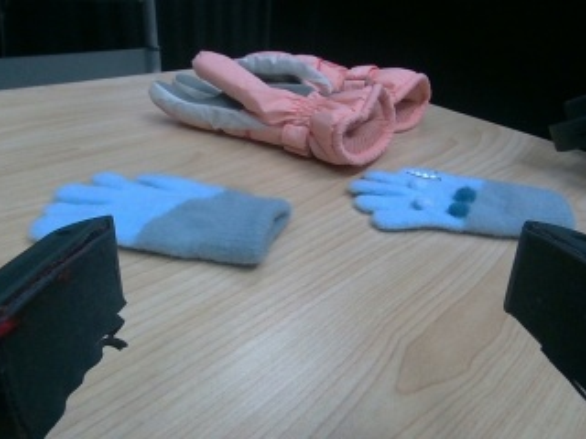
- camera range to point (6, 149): 29.0 centimetres
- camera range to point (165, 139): 33.0 centimetres
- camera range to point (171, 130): 35.0 centimetres
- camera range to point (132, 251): 20.4 centimetres
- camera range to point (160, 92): 34.7 centimetres
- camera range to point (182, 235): 20.5 centimetres
